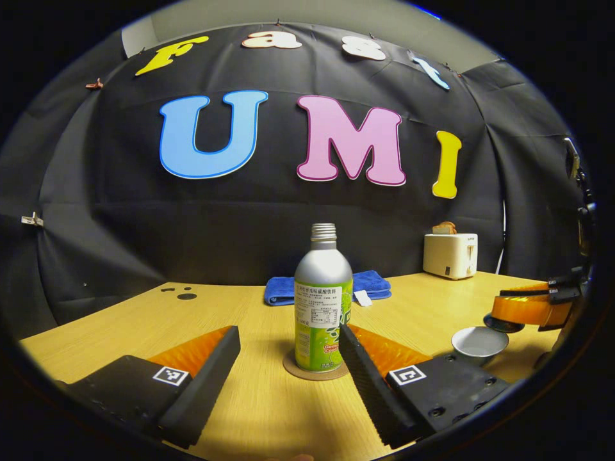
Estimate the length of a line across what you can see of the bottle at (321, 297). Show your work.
Actual size ≈ 6.2 cm
Opposite edges: (294, 297), (352, 297)
Apparent size = 352 - 294 = 58 px
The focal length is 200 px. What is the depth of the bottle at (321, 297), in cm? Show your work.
Depth = focal length × actual size / apparent size = 200 × 6.2 / 58 = 21.4 cm
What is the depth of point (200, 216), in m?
0.53
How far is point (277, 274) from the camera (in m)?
0.60
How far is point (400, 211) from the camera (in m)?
0.59
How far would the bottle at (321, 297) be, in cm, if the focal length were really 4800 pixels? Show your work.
Depth = focal length × actual size / apparent size = 4800 × 6.2 / 58 = 513.1 cm
